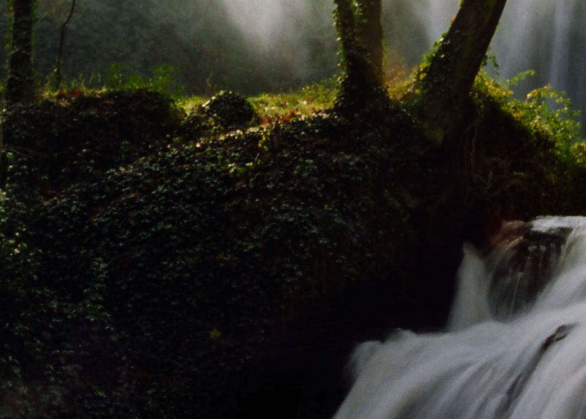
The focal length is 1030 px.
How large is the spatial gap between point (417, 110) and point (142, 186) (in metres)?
2.71

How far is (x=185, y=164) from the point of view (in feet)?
33.0

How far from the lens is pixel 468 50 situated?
32.3 ft

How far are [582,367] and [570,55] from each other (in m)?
11.2

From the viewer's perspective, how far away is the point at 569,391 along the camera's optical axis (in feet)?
22.6

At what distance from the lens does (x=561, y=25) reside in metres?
17.4

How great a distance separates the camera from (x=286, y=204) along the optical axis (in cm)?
929

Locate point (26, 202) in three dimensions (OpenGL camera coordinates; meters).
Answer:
(-2.47, 0.08, -10.10)

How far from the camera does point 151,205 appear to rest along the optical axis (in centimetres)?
970

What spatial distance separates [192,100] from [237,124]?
168 cm

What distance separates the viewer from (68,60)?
22737mm

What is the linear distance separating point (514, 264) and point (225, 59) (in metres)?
15.0

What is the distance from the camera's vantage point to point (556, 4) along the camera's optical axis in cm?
1735

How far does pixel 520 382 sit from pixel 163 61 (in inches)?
674

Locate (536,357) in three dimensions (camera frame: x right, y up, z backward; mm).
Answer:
(1771, -1083, -7436)

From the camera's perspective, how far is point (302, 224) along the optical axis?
912 centimetres

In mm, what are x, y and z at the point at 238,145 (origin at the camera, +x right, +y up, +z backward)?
(-515, 628, -10101)

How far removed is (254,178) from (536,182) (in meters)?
3.31
